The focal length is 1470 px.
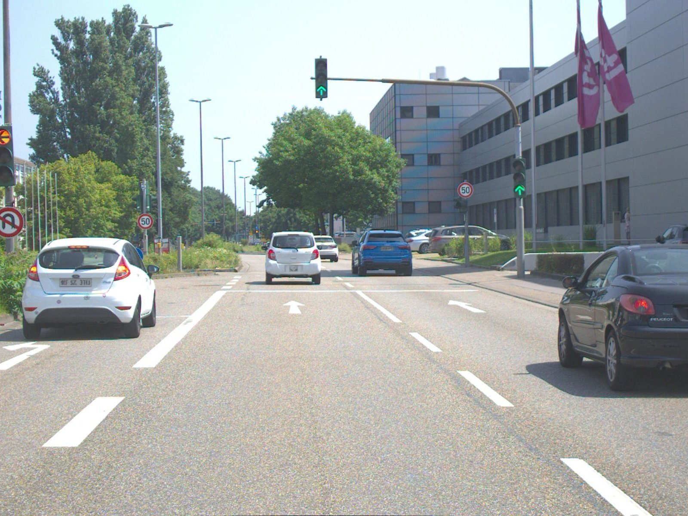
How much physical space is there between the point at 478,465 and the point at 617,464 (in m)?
0.92

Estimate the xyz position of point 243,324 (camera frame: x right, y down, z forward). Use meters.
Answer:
(-1.64, 1.07, 23.98)

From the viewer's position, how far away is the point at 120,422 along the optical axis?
11.7m

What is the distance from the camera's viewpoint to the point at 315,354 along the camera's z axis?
17802 millimetres

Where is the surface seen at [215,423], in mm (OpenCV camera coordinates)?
(-1034, 1318, 11814)

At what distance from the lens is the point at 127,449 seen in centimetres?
1035

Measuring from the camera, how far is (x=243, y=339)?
66.1 feet

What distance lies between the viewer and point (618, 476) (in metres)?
9.27

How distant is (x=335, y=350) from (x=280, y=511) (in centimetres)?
1047

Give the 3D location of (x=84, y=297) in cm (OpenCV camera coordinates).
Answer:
(-366, 56, 2077)

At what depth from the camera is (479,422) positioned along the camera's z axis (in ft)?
38.4

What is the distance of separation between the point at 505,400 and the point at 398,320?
38.0 ft

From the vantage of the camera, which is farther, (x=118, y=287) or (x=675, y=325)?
(x=118, y=287)

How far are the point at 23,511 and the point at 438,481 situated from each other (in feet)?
8.27

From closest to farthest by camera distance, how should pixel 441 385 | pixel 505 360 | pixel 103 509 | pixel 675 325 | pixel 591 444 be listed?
pixel 103 509, pixel 591 444, pixel 675 325, pixel 441 385, pixel 505 360

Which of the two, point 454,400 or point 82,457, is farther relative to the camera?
point 454,400

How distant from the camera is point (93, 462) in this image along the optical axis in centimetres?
963

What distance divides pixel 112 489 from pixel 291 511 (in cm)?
128

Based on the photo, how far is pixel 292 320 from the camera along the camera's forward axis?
25.0 meters

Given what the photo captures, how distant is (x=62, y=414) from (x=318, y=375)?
12.5ft

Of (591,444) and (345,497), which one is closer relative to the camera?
(345,497)

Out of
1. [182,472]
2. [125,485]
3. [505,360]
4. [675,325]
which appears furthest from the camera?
[505,360]

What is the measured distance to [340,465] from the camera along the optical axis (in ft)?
31.6
